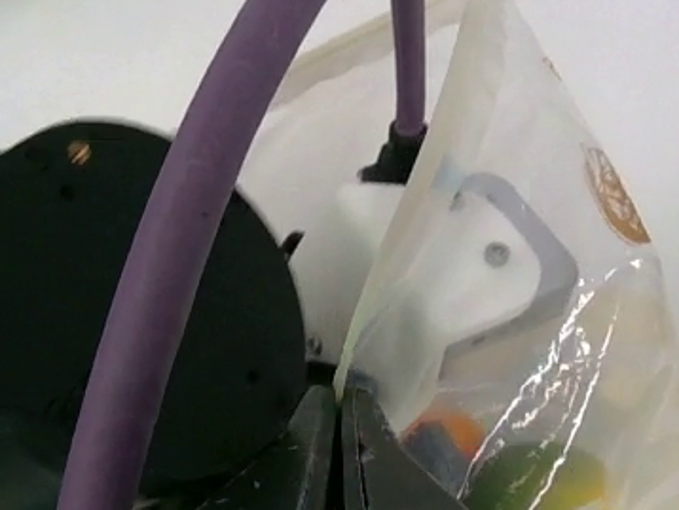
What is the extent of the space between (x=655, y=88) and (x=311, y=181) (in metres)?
0.179

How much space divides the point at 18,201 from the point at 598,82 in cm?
33.7

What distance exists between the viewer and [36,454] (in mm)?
99

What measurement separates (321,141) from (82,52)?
0.505 ft

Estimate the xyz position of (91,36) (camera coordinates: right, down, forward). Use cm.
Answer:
(-13.8, -12.1, 42.3)

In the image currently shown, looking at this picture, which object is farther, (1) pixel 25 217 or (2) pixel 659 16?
(2) pixel 659 16

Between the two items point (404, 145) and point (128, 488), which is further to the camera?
point (404, 145)

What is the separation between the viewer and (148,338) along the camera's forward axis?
0.080 metres

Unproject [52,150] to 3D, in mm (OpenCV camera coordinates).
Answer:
(-40, -14, 105)

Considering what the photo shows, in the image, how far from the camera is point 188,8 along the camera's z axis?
422mm

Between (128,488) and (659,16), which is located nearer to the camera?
(128,488)

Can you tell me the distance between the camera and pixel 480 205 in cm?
18.0

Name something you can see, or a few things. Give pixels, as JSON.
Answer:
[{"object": "zip-top bag", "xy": [587, 332]}]

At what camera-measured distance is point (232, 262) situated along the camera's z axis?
0.117 meters

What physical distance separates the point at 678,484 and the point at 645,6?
0.793ft

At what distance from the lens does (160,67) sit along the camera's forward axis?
41.1 centimetres

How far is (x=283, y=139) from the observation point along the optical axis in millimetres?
373

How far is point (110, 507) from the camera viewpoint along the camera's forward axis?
3.04 inches
